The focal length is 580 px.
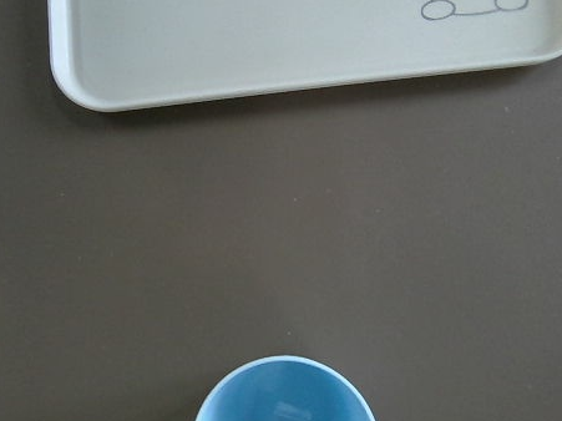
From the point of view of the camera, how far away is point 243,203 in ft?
1.084

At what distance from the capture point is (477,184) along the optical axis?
0.328m

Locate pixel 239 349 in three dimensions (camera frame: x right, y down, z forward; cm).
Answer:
(-2.3, 7.8, 32.0)

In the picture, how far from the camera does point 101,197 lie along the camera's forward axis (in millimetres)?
333

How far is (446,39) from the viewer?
1.105ft

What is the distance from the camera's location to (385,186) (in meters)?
0.329

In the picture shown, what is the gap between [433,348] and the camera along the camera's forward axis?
1.042ft

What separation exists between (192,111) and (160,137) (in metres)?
0.025

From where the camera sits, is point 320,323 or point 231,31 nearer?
point 320,323

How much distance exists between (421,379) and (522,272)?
0.262 ft

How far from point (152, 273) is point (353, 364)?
123mm

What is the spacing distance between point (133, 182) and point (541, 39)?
24.6 cm

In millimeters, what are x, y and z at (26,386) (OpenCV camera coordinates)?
(-145, 101, 320)

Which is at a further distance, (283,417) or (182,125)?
(182,125)

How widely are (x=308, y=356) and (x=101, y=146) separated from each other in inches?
6.73

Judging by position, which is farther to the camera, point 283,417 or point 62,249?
point 62,249

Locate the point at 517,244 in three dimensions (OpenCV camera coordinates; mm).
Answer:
(129, 19, 323)

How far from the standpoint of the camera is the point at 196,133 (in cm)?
33.6

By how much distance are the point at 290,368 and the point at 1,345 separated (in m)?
0.184

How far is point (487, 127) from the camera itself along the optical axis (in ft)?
1.088

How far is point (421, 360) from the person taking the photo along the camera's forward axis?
31.7 centimetres
